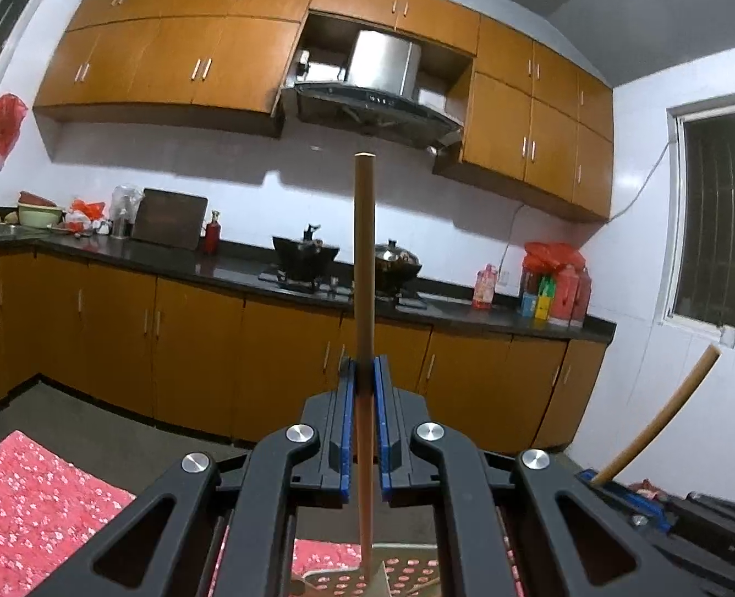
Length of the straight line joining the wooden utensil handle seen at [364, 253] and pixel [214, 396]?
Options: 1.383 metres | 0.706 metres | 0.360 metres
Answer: 1.383 metres
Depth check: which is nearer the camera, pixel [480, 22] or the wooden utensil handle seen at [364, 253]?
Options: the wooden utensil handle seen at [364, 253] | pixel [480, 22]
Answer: the wooden utensil handle seen at [364, 253]
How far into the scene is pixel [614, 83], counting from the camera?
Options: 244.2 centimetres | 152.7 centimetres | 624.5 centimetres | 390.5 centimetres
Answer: 152.7 centimetres
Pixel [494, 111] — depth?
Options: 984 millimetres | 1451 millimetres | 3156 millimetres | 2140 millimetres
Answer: 1451 millimetres
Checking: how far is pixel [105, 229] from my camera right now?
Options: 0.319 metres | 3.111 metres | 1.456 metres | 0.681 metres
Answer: 1.456 metres
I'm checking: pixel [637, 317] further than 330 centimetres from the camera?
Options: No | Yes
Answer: No
